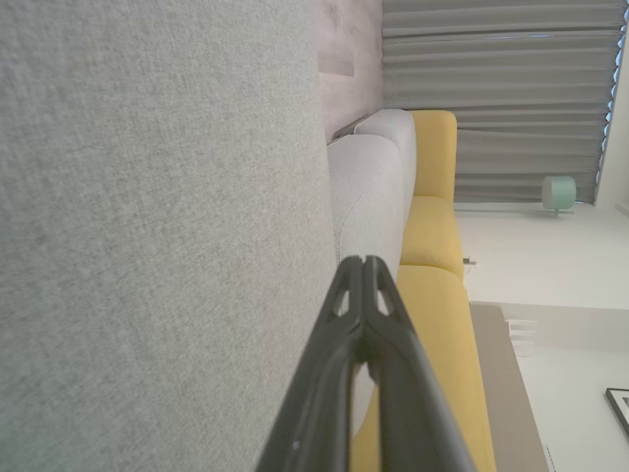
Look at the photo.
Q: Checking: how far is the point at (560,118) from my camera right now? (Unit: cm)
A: 306 centimetres.
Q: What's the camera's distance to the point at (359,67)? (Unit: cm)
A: 230 centimetres.
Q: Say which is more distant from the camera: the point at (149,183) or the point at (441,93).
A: The point at (441,93).
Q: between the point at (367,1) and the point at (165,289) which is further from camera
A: The point at (367,1).
